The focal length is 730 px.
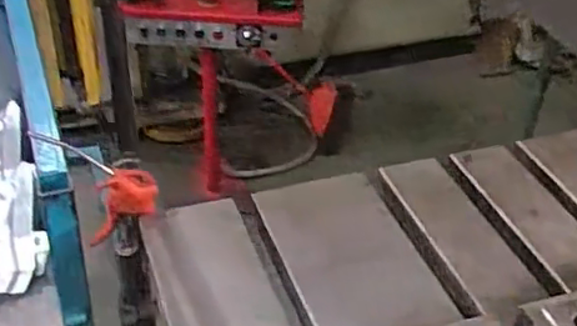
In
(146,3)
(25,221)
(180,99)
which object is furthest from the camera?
(180,99)

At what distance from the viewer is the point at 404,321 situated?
72.1cm

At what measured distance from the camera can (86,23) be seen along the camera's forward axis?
724mm

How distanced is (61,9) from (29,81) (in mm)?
522

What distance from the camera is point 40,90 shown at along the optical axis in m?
1.210

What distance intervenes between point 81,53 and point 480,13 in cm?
175.2

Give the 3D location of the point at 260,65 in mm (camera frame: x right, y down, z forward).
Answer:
(-89, -307, 2290)

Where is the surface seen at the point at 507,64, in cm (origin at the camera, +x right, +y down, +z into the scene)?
(71.1, -32.0, 238.3)

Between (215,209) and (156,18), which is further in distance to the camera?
(156,18)

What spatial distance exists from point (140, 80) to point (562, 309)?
6.038 ft

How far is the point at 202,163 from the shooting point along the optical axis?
2.269 m

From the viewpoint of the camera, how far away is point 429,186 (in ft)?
2.946

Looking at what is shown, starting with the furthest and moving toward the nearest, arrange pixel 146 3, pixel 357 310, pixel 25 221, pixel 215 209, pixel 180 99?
pixel 180 99 > pixel 146 3 > pixel 25 221 > pixel 215 209 > pixel 357 310

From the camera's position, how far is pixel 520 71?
2.387 metres

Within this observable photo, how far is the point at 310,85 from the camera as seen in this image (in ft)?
7.666

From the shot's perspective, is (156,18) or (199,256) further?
(156,18)

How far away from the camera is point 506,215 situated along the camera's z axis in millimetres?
857

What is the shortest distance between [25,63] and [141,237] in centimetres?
53.9

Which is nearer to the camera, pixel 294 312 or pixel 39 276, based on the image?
pixel 294 312

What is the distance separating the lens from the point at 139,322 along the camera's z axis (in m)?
0.847

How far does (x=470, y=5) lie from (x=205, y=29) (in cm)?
93.5

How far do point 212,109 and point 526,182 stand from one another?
154.9cm

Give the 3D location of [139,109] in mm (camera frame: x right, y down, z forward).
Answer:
(-468, -168, 2268)
